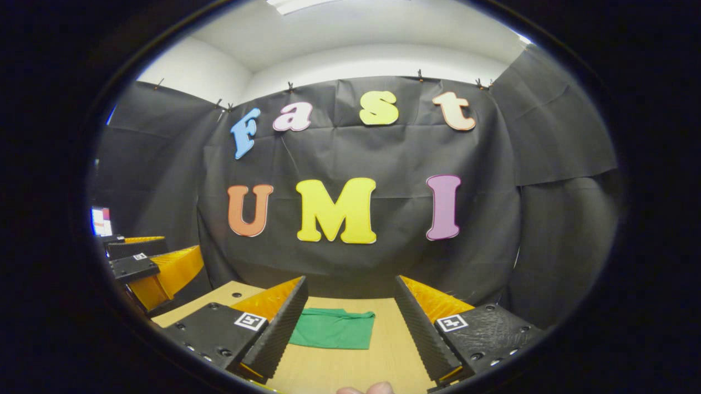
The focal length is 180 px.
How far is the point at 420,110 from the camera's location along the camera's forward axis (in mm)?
778

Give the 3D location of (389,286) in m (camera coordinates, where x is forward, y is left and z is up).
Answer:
(0.706, -0.177, -0.465)

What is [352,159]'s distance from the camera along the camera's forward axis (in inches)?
31.02

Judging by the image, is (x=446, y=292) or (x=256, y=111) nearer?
(x=446, y=292)

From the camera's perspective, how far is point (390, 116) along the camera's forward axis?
802mm

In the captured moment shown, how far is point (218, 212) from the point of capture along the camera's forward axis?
818 mm

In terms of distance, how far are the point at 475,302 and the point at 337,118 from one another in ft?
4.317

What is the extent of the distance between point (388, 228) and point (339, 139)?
0.521 meters

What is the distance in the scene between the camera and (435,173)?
0.718 metres

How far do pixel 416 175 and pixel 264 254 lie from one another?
82.7 centimetres

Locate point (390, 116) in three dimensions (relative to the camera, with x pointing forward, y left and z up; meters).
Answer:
(0.802, -0.203, 0.467)

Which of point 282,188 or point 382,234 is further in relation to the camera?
point 282,188

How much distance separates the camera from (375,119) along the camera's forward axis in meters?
0.810

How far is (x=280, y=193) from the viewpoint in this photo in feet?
2.626

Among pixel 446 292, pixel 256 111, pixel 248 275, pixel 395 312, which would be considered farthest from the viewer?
pixel 256 111

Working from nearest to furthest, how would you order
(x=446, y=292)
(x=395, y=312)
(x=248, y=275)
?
(x=395, y=312) < (x=446, y=292) < (x=248, y=275)

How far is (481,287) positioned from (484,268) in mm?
125

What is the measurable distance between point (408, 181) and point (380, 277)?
1.629 feet

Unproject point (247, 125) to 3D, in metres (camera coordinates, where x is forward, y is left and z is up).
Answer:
(0.922, 0.675, 0.535)

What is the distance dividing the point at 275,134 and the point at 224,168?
1.311ft

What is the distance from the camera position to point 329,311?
0.610 metres

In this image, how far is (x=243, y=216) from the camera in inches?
31.55

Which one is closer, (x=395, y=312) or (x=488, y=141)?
(x=395, y=312)
